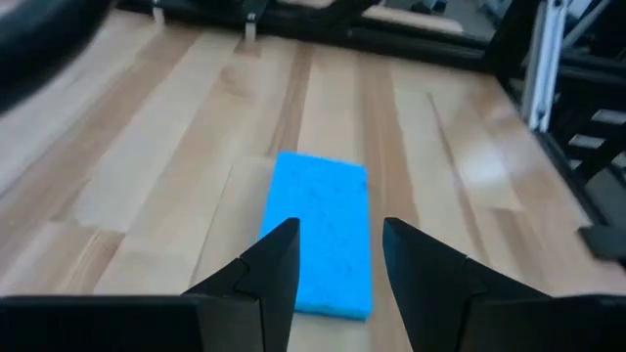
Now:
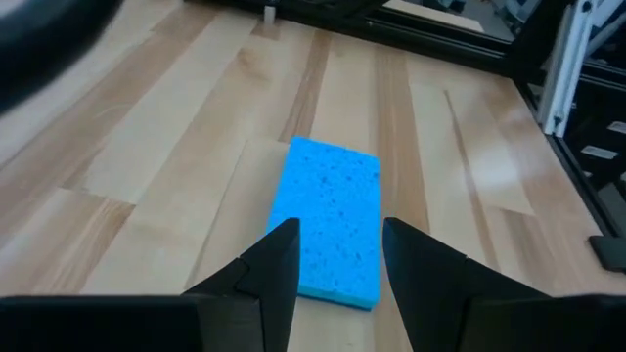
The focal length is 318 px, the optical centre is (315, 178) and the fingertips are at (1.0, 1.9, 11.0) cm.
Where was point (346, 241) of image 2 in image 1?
[338, 253]
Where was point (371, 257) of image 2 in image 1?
[363, 268]
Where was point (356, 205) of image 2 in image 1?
[345, 216]
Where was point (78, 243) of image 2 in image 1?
[70, 277]
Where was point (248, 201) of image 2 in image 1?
[238, 219]
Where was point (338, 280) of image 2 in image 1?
[332, 292]
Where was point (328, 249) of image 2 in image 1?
[320, 263]
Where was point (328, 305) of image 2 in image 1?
[322, 319]
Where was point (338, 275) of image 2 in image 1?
[332, 287]
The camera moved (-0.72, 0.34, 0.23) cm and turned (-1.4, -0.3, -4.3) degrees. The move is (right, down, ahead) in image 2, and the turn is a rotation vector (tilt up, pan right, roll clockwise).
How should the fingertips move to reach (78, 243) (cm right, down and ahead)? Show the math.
In image 1: (70, 277)
Lens distortion: small, but the shift is too small to rely on once the turn is undone
Estimated depth ≈ 15.6 cm
Right of the camera ≈ -11.8 cm
Down from the camera ≈ 3.2 cm
Offset = (right, down, depth) - fingertips = (-11.8, 3.2, 15.6) - (1.0, 1.9, 11.0) = (-12.8, 1.3, 4.6) cm
Between the fingers? no
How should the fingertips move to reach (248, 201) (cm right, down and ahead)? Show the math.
In image 1: (238, 219)
Lens distortion: small
Without the rotation = (238, 219) rotated by (1.4, 0.3, 4.3) degrees = (237, 205)
Shift in x = 237 - 248 = -11 px
Pixels from centre = 237 - 315 = -78 px
Depth = (focal length * move right - pixels from centre * move ahead) / shift = (318 * (-0.72) - (-78) * 0.23) / (-11) = (-228.96 - (-17.94)) / (-11) = -211.02 / (-11) = 19.2 cm
Right of the camera = (x - centre x) * depth / focal length = (248 - 315) * 19.2 / 318 = -4.0 cm
Down from the camera = (y - centre y) * depth / focal length = (201 - 178) * 19.2 / 318 = 1.4 cm
Offset = (right, down, depth) - fingertips = (-4.0, 1.4, 19.2) - (1.0, 1.9, 11.0) = (-5.0, -0.5, 8.2) cm
Between the fingers? no
